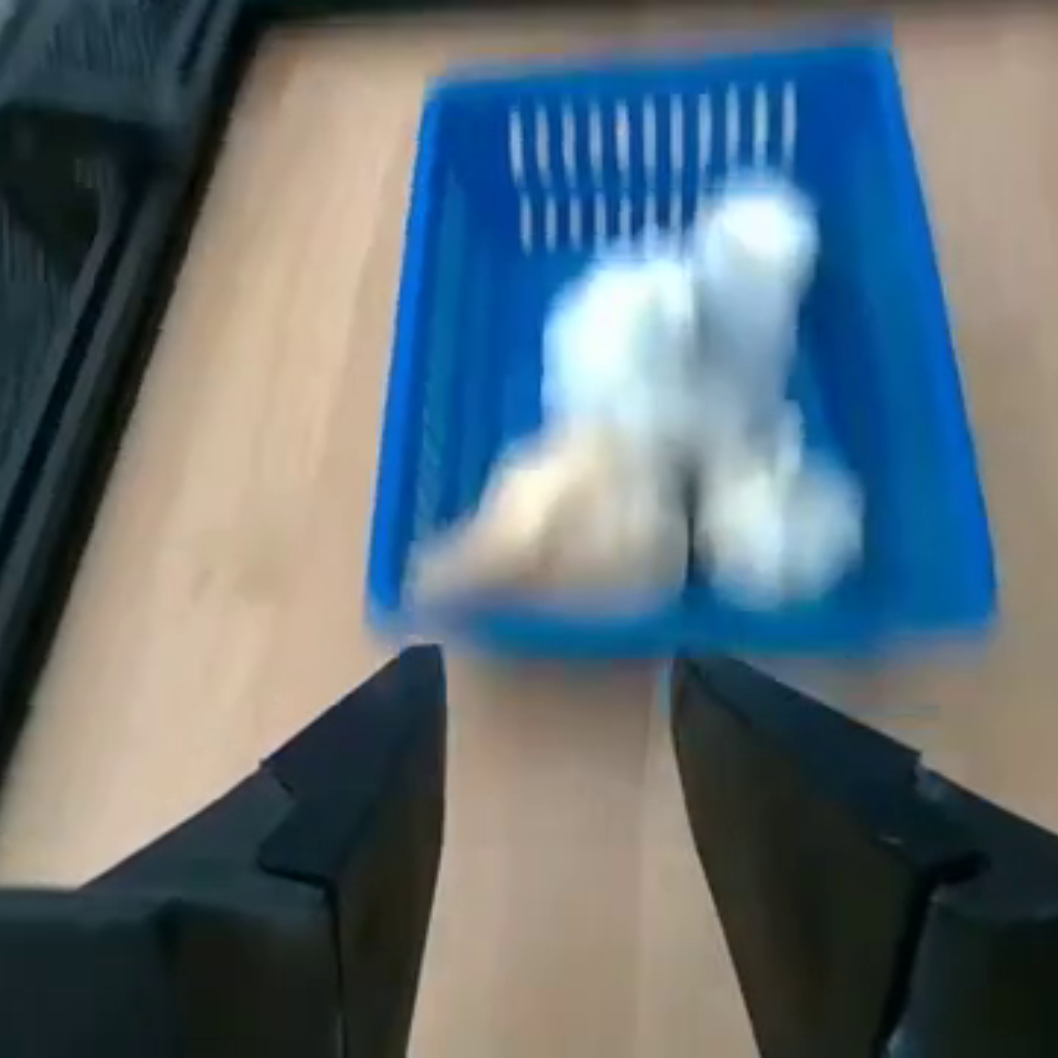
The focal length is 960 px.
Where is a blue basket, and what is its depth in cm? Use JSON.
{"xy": [571, 151], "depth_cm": 25.2}
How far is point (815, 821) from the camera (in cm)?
7.3
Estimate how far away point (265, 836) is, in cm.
6.5
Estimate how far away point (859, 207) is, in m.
0.225
